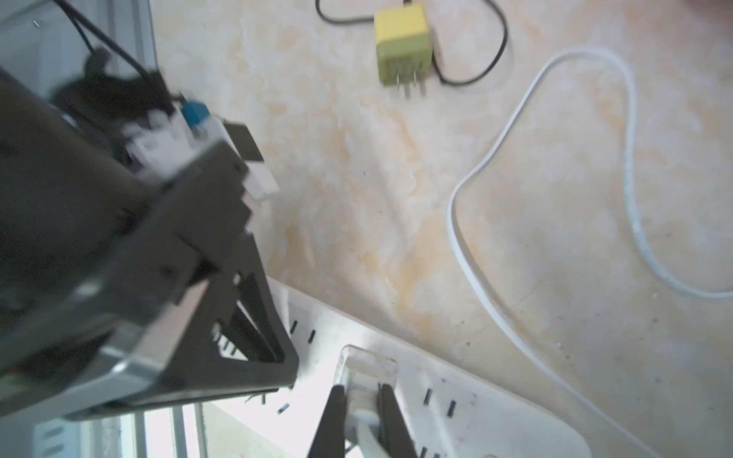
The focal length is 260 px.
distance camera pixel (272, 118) 214mm
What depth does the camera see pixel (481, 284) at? 162mm
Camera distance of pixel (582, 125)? 173mm
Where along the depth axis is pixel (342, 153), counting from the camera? 197mm
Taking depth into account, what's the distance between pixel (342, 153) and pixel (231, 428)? 188mm
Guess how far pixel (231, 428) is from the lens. 161mm
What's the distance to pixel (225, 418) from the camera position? 162mm
